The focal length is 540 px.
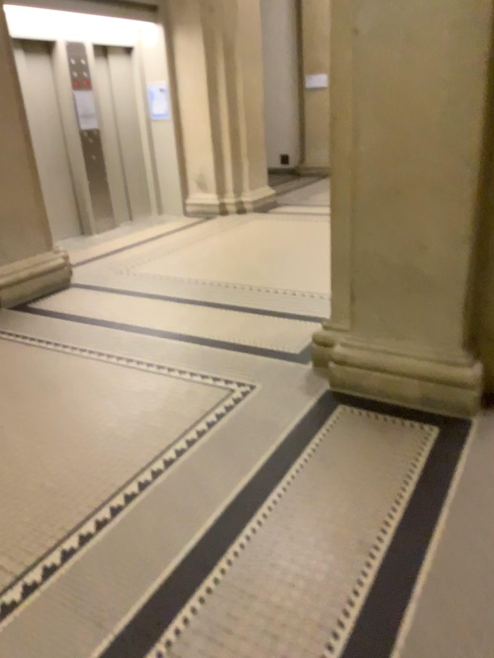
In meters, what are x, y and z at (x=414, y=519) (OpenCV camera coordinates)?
(0.59, 0.69, 1.88)

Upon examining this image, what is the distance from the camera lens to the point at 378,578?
1.65 m

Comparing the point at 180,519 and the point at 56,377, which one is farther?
the point at 56,377

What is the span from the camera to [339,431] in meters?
2.42

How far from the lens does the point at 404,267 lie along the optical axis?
2441 mm

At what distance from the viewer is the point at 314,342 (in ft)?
9.64

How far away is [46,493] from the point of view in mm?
2143

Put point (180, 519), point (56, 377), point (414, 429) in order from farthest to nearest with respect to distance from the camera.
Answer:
point (56, 377) > point (414, 429) > point (180, 519)

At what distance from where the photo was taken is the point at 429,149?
2.21 m

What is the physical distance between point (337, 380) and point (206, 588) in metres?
1.33

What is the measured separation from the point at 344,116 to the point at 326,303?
5.37ft

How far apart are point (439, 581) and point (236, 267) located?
3.59m

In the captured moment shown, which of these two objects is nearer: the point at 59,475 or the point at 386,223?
the point at 59,475

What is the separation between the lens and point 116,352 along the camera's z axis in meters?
3.39

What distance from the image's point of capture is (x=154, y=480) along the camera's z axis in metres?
2.17

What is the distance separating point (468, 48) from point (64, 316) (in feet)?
10.4

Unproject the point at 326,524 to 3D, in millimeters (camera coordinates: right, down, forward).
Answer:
(284, 712, 1885)

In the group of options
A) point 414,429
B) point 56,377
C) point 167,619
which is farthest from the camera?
point 56,377

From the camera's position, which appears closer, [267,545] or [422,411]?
[267,545]

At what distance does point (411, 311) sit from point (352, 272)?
0.34m

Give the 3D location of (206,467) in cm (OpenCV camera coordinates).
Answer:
(-17, 61, 223)

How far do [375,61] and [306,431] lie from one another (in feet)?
5.28

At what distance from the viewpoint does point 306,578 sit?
5.50 feet
